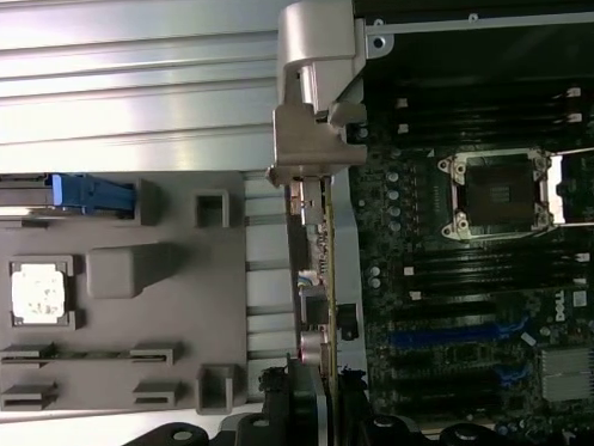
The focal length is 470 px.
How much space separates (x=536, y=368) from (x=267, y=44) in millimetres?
364

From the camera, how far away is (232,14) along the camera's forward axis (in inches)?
16.21

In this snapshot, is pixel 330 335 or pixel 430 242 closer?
pixel 330 335

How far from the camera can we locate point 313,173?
0.142 metres

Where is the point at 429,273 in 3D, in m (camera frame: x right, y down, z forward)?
(0.111, 0.043, 0.396)

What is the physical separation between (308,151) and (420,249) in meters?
0.286

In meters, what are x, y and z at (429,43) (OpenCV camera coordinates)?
(0.076, -0.102, 0.275)

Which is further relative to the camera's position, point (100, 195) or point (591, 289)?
point (591, 289)

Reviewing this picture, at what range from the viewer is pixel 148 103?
41.1cm

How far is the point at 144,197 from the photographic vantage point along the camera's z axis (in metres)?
0.376

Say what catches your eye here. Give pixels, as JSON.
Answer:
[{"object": "thin dark gpu", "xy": [326, 303]}]

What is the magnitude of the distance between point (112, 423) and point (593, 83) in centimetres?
50.7

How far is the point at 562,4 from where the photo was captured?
25.5 centimetres

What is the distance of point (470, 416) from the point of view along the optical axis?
389mm

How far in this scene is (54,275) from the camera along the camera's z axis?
15.22 inches

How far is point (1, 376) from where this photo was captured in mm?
397

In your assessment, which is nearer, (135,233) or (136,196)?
(136,196)

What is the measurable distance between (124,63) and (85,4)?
6.1cm
